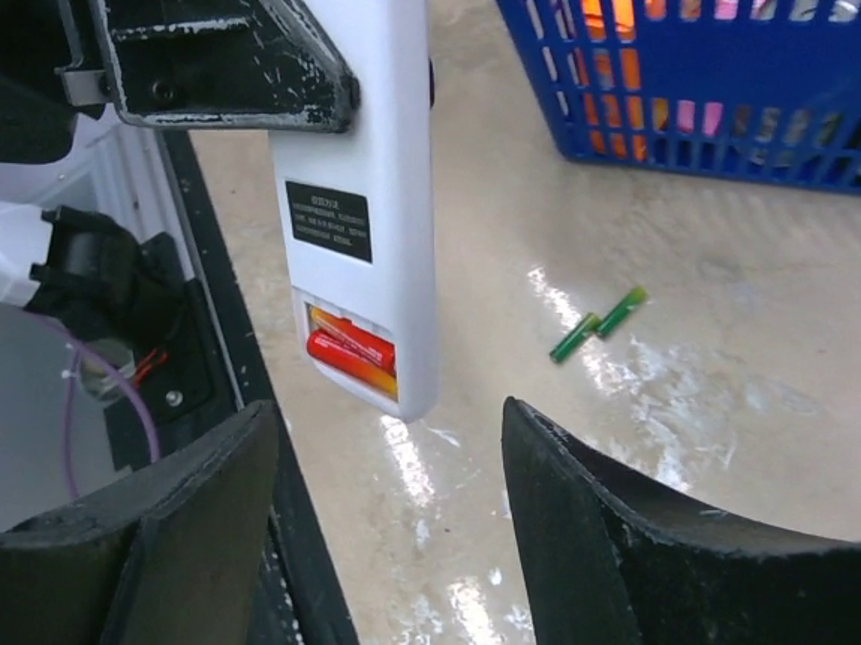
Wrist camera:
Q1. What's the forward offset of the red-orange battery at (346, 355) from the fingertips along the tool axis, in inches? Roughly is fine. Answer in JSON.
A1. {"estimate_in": 1}

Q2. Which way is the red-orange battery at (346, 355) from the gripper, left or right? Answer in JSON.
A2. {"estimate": "left"}

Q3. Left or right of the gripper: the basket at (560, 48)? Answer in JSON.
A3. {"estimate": "right"}

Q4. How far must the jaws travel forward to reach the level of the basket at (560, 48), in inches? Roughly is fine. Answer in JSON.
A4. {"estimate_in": 11}

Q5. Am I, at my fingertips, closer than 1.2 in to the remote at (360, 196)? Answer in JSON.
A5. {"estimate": false}

